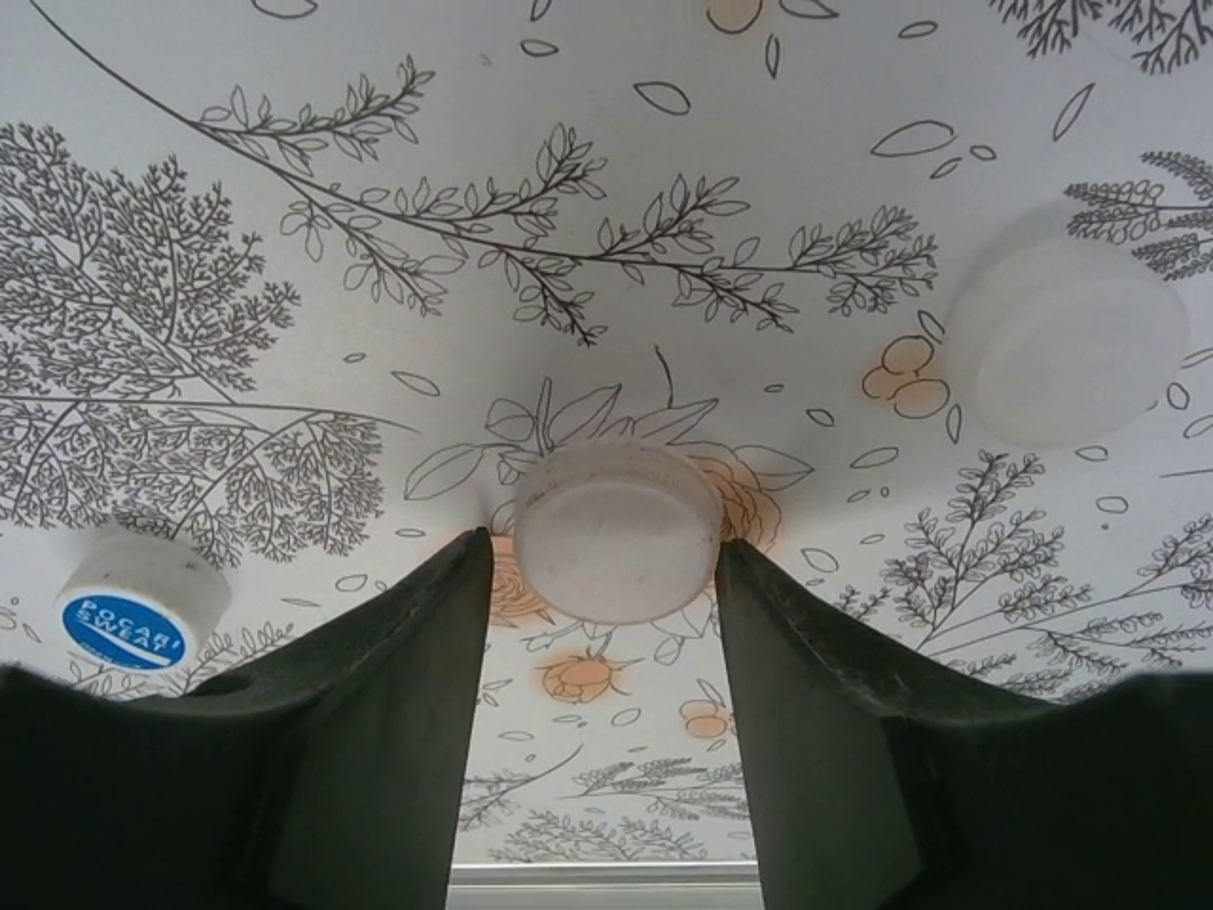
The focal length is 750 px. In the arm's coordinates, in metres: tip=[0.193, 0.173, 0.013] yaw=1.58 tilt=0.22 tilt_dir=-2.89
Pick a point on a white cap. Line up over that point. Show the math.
White cap: at (616, 533)
Spot straight below the gripper: (601, 547)
Gap right in the image ~ 0.003 m
Gap up in the image ~ 0.012 m
Image right, in the arm's axes = (cos(yaw), sin(yaw)) = (cos(1.58), sin(1.58)) = (-0.009, 1.000)
Image up, in the arm's axes = (-sin(yaw), cos(yaw)) = (-1.000, -0.009)
Move = gap right * image right + gap up * image up = 0.003 * (-0.009, 1.000) + 0.012 * (-1.000, -0.009) = (-0.012, 0.003) m
New position = tip + move = (0.193, 0.173) + (-0.012, 0.003) = (0.181, 0.176) m
Length of the move = sqrt((-0.012)**2 + 0.003**2) = 0.012 m
Lined up before moving (within 0.02 m)? 0.012 < 0.02, so yes
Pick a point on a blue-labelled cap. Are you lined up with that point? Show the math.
Blue-labelled cap: at (143, 607)
Spot straight below the gripper: (601, 547)
Gap right in the image ~ -0.092 m
Gap up in the image ~ -0.009 m
Image right, in the arm's axes = (cos(yaw), sin(yaw)) = (cos(1.58), sin(1.58)) = (-0.009, 1.000)
Image up, in the arm's axes = (-sin(yaw), cos(yaw)) = (-1.000, -0.009)
Move = gap right * image right + gap up * image up = -0.092 * (-0.009, 1.000) + (-0.009) * (-1.000, -0.009) = (0.010, -0.092) m
New position = tip + move = (0.193, 0.173) + (0.010, -0.092) = (0.203, 0.081) m
Length of the move = sqrt(0.010**2 + (-0.092)**2) = 0.093 m
Lined up (within 0.02 m)? 0.093 >= 0.02, so no
